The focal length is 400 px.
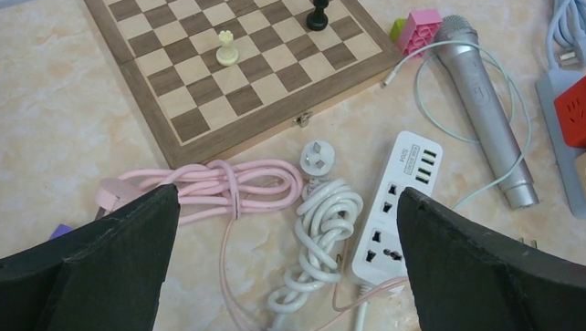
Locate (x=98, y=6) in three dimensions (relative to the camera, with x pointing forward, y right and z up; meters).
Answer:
(0.445, -0.229, 0.186)

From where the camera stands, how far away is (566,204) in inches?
16.70

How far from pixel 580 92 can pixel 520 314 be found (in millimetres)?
429

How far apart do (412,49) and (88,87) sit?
0.374 meters

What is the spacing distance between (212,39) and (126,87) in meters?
0.110

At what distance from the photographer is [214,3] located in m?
0.460

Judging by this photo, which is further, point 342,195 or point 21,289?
point 342,195

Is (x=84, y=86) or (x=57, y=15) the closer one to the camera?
(x=84, y=86)

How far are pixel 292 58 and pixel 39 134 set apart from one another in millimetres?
282

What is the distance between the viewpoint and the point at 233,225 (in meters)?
0.384

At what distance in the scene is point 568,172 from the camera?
423 mm

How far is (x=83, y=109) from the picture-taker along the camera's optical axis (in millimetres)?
419

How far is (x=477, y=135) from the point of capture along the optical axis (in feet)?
1.428

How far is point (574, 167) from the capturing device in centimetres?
41.7

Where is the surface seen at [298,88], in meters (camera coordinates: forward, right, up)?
(0.425, 0.006, 0.083)

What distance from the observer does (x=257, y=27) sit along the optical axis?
0.451 m

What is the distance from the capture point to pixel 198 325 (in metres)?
0.348

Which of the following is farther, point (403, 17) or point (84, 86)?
point (403, 17)

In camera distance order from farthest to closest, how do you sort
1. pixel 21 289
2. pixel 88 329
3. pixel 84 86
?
pixel 84 86
pixel 88 329
pixel 21 289

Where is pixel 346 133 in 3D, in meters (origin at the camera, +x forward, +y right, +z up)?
(0.435, 0.058, 0.036)

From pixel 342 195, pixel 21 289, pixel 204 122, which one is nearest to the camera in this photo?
pixel 21 289

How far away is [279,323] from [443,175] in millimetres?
228

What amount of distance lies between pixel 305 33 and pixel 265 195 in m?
0.199
